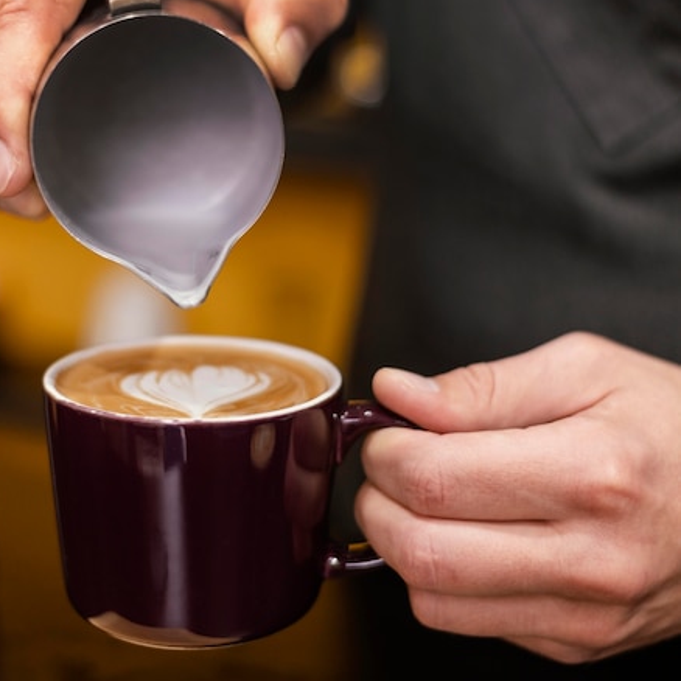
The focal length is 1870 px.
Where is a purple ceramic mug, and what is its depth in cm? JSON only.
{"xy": [199, 485], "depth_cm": 56.0}
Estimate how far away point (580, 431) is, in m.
0.584
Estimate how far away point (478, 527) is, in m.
0.594
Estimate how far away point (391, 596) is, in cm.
68.6
